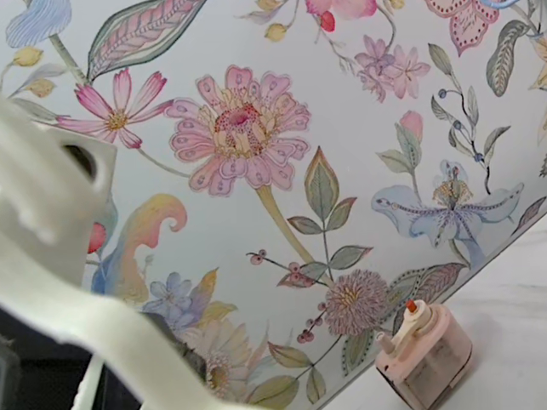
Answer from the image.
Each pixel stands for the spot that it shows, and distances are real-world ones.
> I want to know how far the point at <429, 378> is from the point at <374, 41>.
About 37.6 cm.
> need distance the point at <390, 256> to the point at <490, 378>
Just about 24.2 cm.
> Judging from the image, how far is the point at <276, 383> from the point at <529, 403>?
Around 34.4 cm.
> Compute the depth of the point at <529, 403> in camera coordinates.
Estimated at 49.4 cm.
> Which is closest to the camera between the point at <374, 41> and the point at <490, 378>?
The point at <490, 378>.
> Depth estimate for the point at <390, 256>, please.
The camera is 76.0 cm from the point at <390, 256>.
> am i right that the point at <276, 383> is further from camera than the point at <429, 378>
yes
